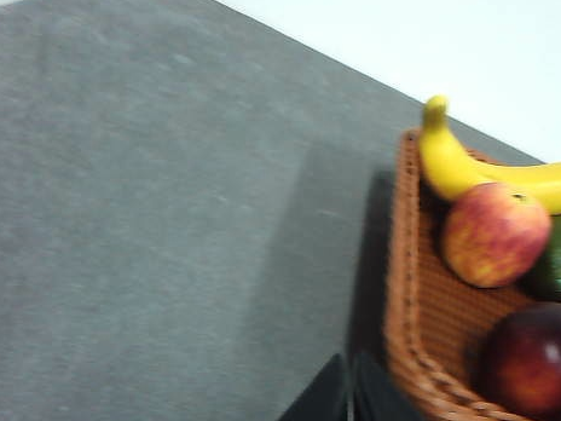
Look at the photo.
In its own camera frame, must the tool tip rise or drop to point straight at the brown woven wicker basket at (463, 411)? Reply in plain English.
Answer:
Down, toward the brown woven wicker basket at (463, 411).
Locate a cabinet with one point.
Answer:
I can't answer that: there isn't a cabinet in the photo.
